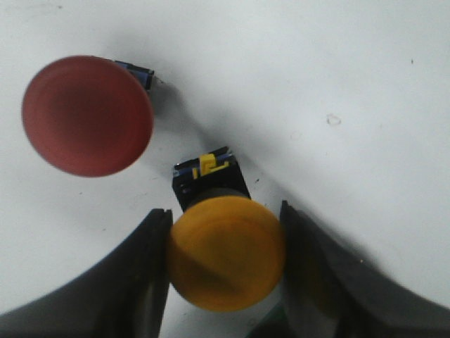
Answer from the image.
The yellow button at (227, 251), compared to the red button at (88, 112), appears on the right side in the image.
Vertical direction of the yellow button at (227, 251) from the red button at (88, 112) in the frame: down
